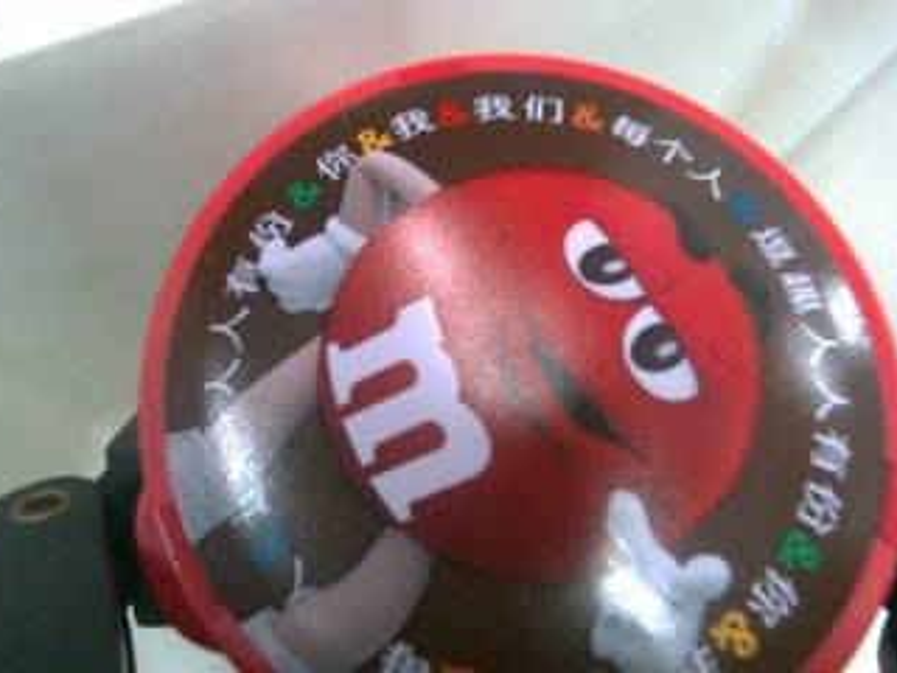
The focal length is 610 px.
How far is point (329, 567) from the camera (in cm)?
4.3
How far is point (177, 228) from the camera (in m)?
0.083
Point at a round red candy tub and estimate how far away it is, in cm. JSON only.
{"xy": [525, 371], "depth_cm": 4.7}
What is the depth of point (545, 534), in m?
0.043
